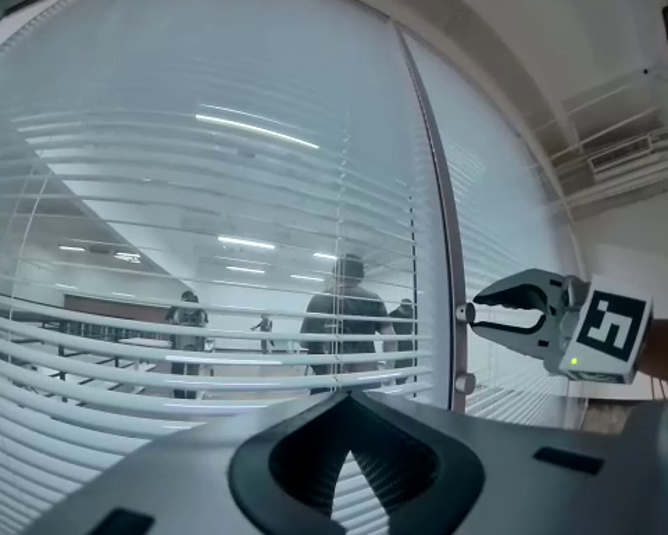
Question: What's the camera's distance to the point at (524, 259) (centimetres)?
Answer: 44 cm.

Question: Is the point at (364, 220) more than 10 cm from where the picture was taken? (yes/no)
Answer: Yes.

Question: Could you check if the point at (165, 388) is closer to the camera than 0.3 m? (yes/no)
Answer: Yes.

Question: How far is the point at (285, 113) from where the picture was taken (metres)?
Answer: 0.24 m.

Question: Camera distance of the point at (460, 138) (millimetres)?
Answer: 429 mm.

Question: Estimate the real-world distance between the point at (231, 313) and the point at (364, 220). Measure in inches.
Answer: 7 in.

